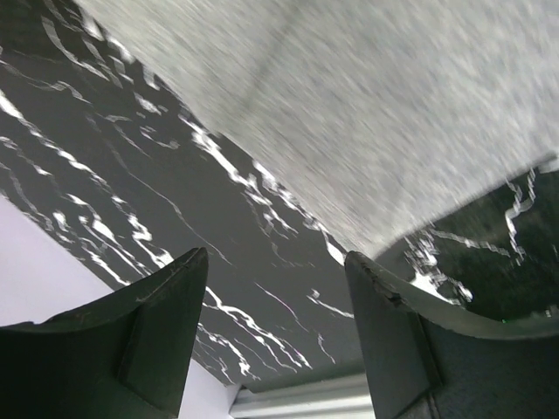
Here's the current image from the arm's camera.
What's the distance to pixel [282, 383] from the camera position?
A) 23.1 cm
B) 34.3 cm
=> B
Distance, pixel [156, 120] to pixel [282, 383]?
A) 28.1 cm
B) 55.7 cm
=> A
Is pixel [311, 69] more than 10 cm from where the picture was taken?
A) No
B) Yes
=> B
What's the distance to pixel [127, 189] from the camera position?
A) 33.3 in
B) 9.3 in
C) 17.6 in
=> B
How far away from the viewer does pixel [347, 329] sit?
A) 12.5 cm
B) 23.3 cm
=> B
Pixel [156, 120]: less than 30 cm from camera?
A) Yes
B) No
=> A
